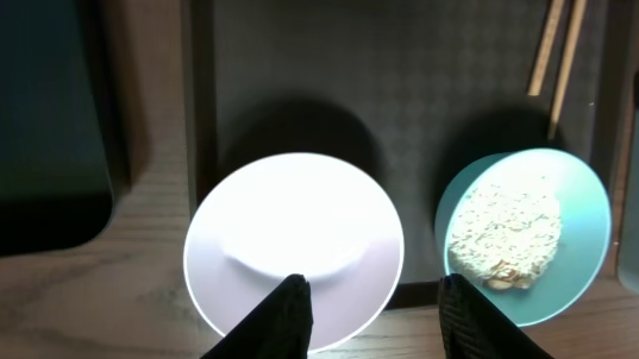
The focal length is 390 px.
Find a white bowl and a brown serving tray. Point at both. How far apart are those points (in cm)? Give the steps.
White bowl: pixel (295, 245), depth ~ 25.8 cm
Brown serving tray: pixel (403, 74), depth ~ 25.5 cm
Difference in the image plane ~ 13.4 cm
Depth difference = 25.8 - 25.5 = 0.3 cm
Straight-line distance = sqrt(difference in the image plane**2 + depth difference**2) = sqrt(13.4**2 + 0.3**2) = 13.4 cm
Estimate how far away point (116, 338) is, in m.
0.247
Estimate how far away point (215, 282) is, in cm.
22.5
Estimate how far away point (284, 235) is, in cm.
25.4
